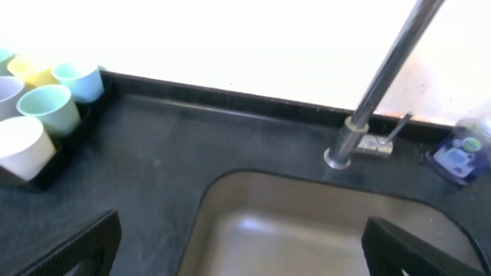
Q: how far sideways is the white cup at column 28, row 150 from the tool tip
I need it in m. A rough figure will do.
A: left by 0.30 m
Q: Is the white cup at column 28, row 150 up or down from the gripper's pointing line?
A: down
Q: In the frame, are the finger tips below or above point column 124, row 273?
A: above
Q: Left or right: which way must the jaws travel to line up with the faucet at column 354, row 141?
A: right
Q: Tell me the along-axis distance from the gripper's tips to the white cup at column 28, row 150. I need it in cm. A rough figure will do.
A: roughly 22 cm
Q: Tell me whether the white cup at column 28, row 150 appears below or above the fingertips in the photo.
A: above
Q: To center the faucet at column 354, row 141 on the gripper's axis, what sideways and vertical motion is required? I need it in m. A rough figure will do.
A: right by 0.17 m, down by 0.12 m
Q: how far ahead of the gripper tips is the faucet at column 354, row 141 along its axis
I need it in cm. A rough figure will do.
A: roughly 29 cm
